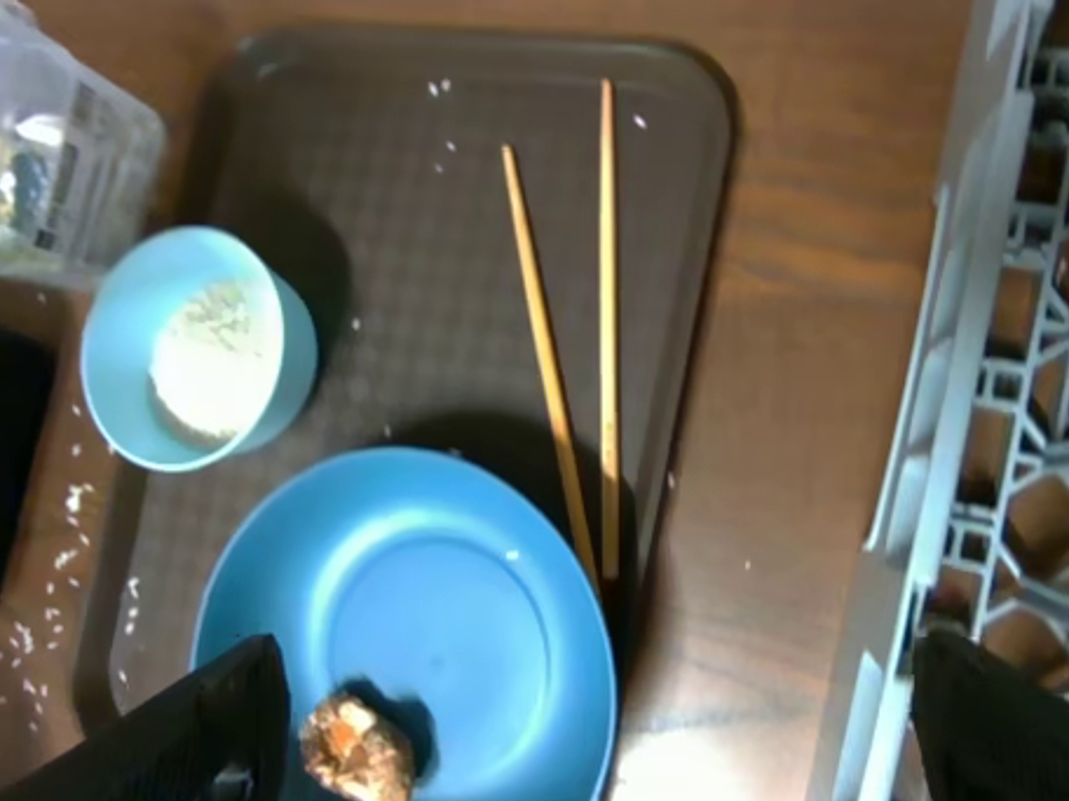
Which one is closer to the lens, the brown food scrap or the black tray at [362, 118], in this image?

The nearer one is the brown food scrap.

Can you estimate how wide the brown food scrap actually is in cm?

3.9 centimeters, roughly.

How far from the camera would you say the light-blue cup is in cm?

Around 39.3 centimeters.

